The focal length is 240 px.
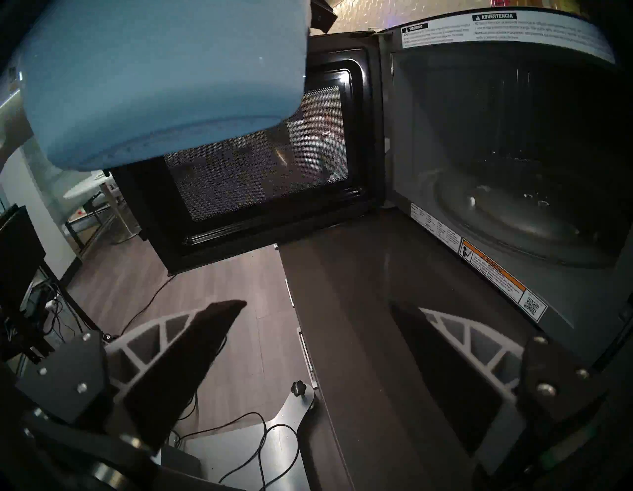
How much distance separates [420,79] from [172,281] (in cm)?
201.6

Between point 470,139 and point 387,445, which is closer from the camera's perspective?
point 387,445

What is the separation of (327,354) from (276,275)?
4.732ft

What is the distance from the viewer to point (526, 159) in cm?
43.5

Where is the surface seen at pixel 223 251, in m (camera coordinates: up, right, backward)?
(-0.021, -0.156, -0.410)

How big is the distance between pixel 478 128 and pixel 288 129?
38.3cm

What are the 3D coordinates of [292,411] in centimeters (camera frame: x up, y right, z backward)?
(-67.1, -8.1, -86.8)

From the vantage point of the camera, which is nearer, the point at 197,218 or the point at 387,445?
the point at 387,445

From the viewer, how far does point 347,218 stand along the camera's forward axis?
454 mm

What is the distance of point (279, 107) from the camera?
2.80 inches

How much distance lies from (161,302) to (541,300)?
1972 mm

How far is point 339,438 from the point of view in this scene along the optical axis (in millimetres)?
188

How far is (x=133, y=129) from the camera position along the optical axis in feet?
0.159

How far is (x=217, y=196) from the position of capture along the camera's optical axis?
0.376 m

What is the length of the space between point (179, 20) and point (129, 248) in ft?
10.035

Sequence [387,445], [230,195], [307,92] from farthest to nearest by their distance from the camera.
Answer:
[230,195]
[307,92]
[387,445]

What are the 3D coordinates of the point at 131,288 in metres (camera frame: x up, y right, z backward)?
(-0.406, -1.489, -1.797)

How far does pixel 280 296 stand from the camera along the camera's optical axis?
1.489 m

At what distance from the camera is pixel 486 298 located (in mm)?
270

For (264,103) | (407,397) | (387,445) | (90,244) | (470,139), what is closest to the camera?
(264,103)

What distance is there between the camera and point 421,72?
347mm

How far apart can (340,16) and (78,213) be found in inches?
178.80

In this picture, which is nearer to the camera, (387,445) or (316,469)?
(387,445)
